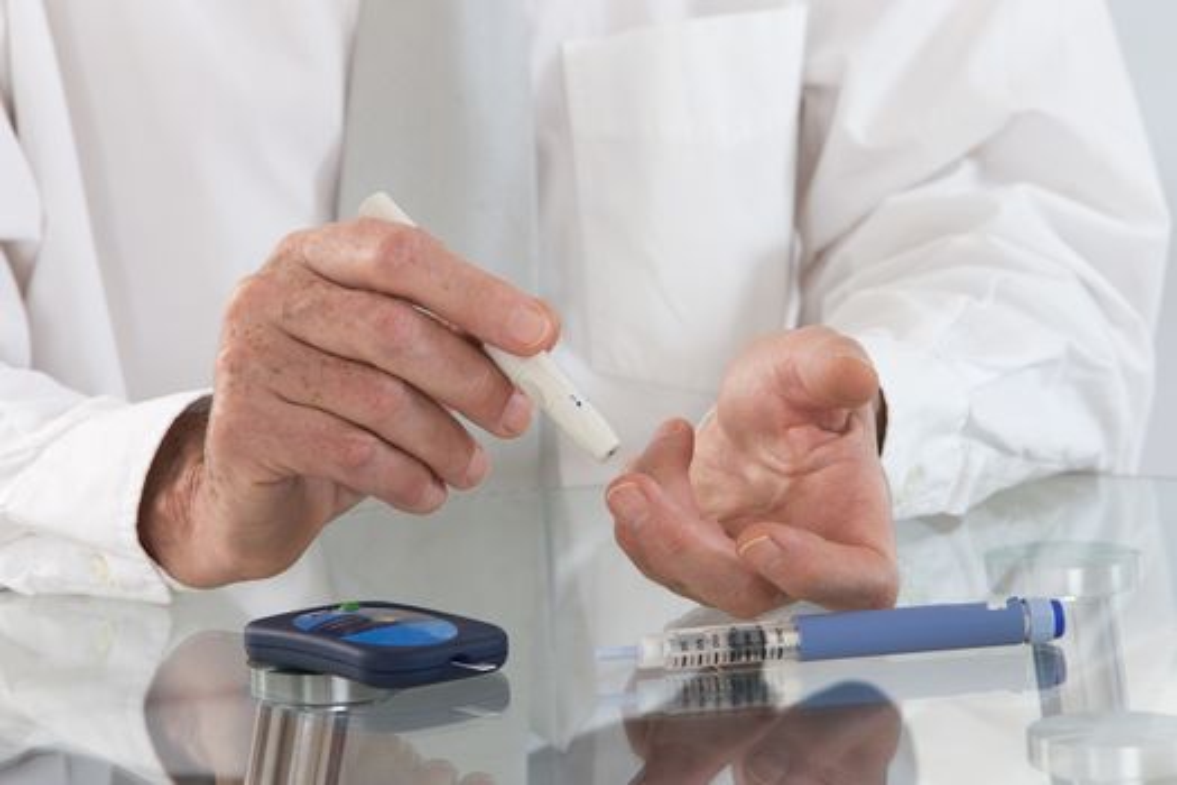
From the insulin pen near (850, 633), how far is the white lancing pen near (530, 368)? It's about 14.7 cm.
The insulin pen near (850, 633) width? That'd be about 1.4 cm.
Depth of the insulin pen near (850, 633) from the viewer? Estimated at 88.5 cm.
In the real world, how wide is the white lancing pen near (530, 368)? Approximately 1.5 cm.
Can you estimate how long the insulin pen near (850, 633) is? I'd guess 14.0 cm.
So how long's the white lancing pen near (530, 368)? About 11.8 cm.
